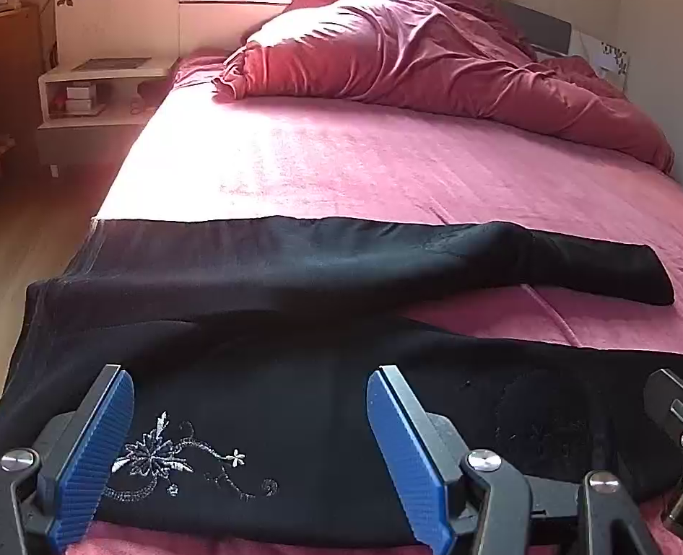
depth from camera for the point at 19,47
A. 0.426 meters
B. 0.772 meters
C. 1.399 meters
C. 1.399 meters
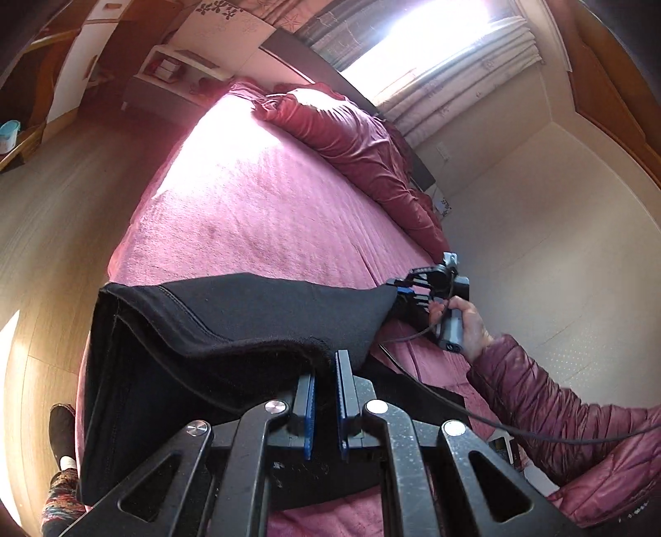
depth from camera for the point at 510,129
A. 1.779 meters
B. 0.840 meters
A. 1.779 meters
